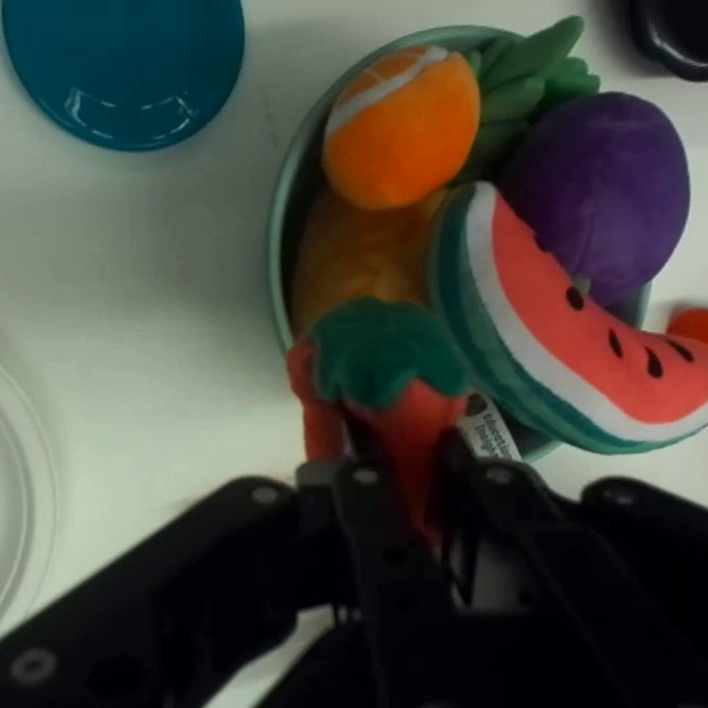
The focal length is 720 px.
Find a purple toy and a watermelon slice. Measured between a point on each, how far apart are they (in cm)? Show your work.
Purple toy: at (593, 180), depth ≈ 24.5 cm
Watermelon slice: at (616, 386), depth ≈ 23.7 cm
Offset across the image ≈ 7.0 cm
Depth offset = 24.5 − 23.7 = 0.8 cm
Straight-line distance = √(offset across the image² + depth offset²) = √(7.0² + 0.8²) = 7.0 cm
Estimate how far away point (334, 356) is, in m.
0.161
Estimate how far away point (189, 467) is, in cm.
33.1
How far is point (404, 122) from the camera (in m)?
0.227
